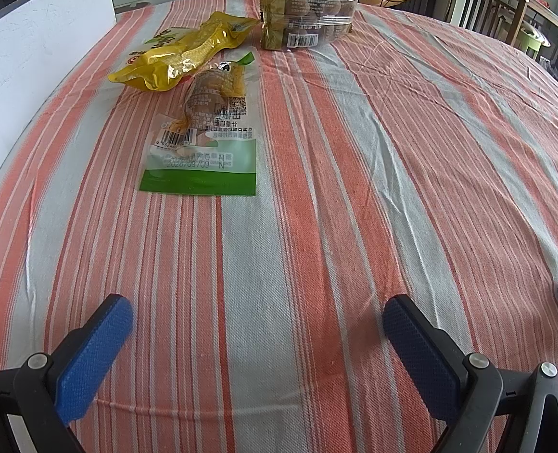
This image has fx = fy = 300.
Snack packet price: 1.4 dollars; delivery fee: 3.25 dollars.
How distant is the tabletop @ 421,170 from the yellow bag @ 180,55? In metres, please. Answer: 0.189
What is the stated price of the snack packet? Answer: 1.4 dollars
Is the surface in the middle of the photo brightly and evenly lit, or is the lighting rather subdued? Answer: The lighting on the surface is rather subdued.
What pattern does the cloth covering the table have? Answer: The cloth has a pattern of reddish and pale stripes.
At what distance from the camera does the yellow bag @ 180,55 appear? In metres, please. Answer: 0.190
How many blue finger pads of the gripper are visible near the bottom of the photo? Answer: Two blue finger pads are visible.
